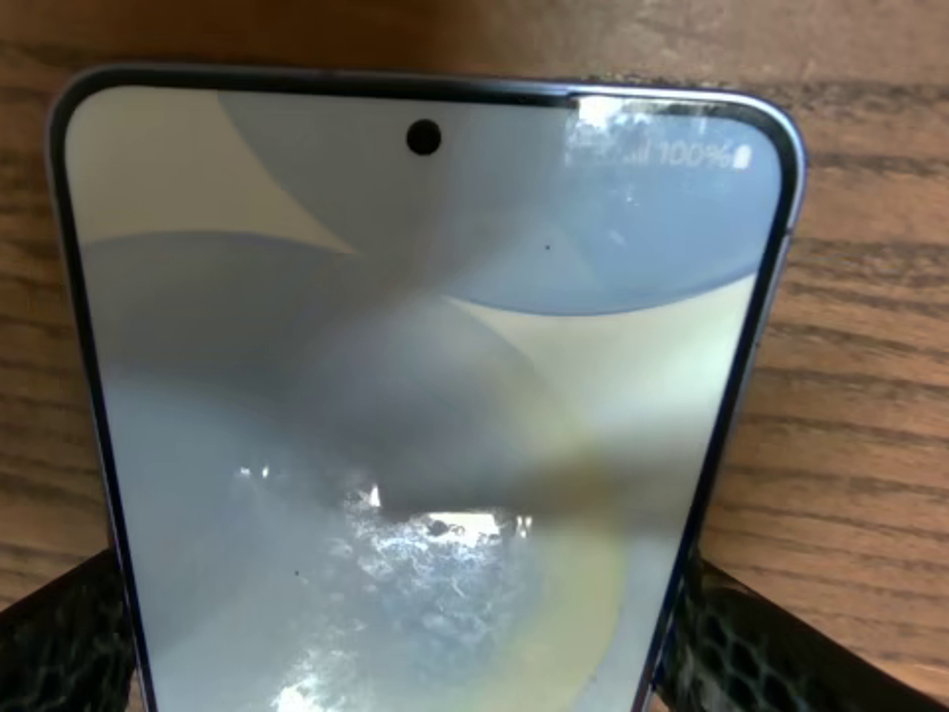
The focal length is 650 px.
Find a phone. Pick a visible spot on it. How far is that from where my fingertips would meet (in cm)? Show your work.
Where the fingertips would meet: pixel (402, 585), depth ≈ 9.5 cm
Phone: pixel (422, 277), depth ≈ 6.5 cm
Ahead = object depth - fingertip depth = 6.5 - 9.5 = -3.0 cm
Right of the fingertips ≈ 0.2 cm
Down from the fingertips ≈ -4.2 cm
Straight-line distance = sqrt(ahead^2 + right^2 + down^2) = sqrt((-3.0)^2 + 0.2^2 + (-4.2)^2) = 5.2 cm
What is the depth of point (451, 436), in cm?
7.4
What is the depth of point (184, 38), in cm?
6.7
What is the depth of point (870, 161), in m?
0.07
